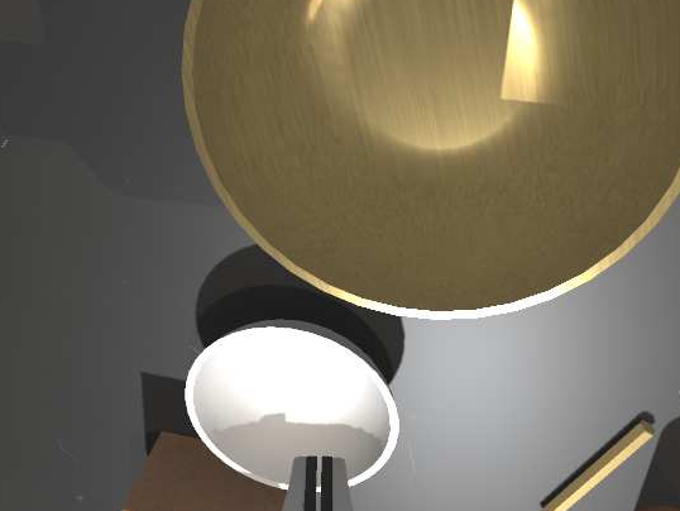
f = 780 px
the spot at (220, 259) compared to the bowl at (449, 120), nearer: The bowl at (449, 120).
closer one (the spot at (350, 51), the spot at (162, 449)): The spot at (350, 51).
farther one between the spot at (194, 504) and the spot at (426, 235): The spot at (194, 504).
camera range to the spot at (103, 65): 26 centimeters.
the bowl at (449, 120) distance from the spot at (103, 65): 11 centimeters.
